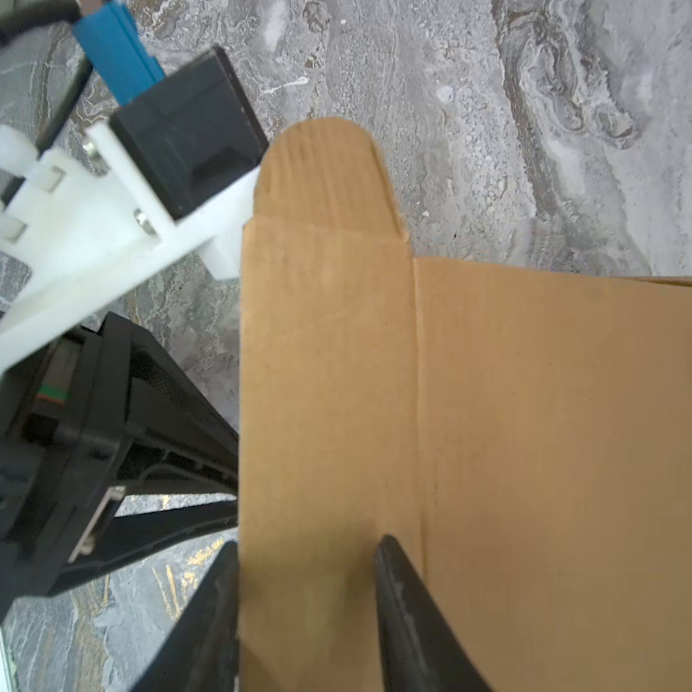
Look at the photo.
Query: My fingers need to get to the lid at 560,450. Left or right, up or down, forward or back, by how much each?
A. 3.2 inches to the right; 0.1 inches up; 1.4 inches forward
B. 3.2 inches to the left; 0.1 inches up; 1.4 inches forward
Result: A
